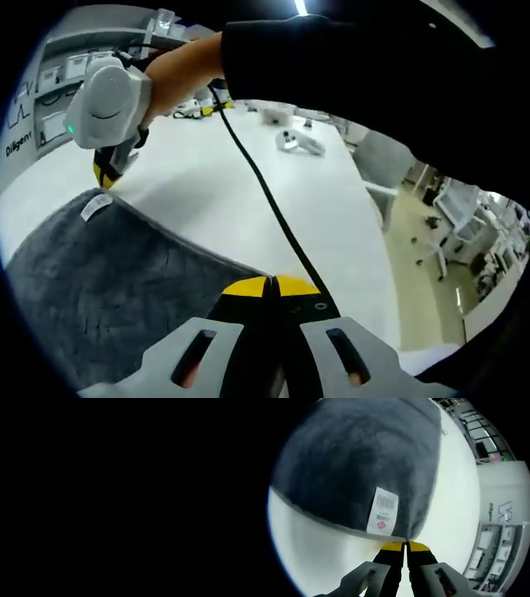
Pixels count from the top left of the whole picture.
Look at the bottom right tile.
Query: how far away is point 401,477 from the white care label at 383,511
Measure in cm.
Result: 5.2 cm
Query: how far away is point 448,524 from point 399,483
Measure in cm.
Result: 15.9 cm
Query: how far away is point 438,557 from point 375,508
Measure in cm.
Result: 18.8 cm
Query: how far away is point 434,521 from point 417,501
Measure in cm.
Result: 6.0 cm
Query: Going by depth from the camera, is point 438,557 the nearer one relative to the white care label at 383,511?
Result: nope
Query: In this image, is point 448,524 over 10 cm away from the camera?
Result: yep
